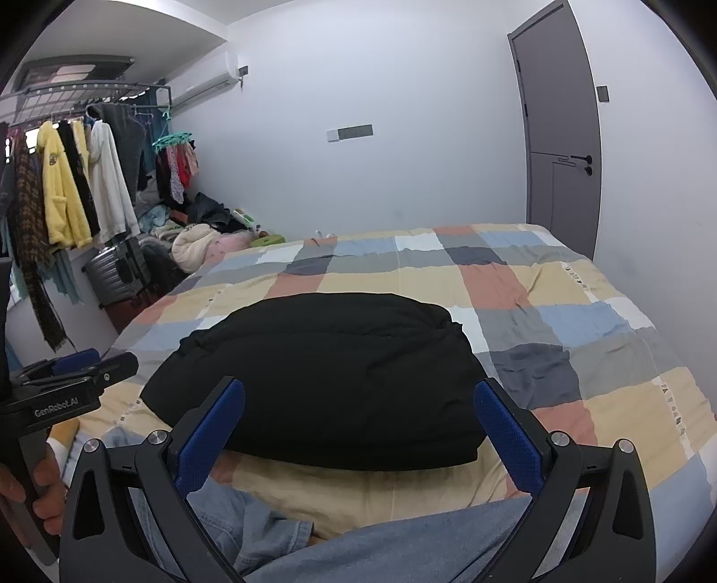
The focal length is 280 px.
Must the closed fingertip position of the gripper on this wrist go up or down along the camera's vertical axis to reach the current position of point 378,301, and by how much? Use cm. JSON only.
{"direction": "up", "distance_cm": 3.2}

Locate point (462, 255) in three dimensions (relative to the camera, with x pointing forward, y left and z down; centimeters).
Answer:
(90.4, -37.3, -15.4)

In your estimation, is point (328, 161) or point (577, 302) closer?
point (577, 302)

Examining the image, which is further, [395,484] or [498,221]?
[498,221]

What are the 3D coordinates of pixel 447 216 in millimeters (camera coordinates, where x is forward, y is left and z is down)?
(2048, -737, -662)

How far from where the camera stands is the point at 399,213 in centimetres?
208.1

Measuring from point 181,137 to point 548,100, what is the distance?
264.5 centimetres

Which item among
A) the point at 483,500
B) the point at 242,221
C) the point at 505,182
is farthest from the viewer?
the point at 242,221

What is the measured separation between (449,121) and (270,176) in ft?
4.792

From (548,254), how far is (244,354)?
0.992 meters

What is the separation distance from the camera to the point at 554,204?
1486 mm

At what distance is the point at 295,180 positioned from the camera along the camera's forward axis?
2015 millimetres

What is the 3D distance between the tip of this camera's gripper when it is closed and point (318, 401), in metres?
0.224

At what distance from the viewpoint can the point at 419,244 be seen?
3.474 feet

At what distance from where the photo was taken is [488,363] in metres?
0.474

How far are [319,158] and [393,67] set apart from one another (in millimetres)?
944

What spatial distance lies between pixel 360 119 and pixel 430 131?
1.729 ft

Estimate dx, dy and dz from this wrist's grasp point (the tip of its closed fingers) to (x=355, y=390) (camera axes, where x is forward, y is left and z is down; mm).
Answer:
(206, 1, 78)

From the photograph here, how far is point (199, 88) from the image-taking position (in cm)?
147.7

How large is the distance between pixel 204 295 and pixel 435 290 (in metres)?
0.830

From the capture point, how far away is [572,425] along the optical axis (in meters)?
0.308

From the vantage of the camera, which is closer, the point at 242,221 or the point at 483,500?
the point at 483,500

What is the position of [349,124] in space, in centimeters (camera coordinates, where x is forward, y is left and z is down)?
(176.3, 4.2, -130.4)

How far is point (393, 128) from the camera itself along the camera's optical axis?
5.737ft

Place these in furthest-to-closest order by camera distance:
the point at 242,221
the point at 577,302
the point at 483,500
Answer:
the point at 242,221
the point at 577,302
the point at 483,500

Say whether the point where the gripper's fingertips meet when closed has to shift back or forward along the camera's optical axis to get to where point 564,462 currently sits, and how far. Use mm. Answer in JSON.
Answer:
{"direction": "back", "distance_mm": 76}

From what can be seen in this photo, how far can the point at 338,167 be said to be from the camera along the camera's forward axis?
1.941 meters
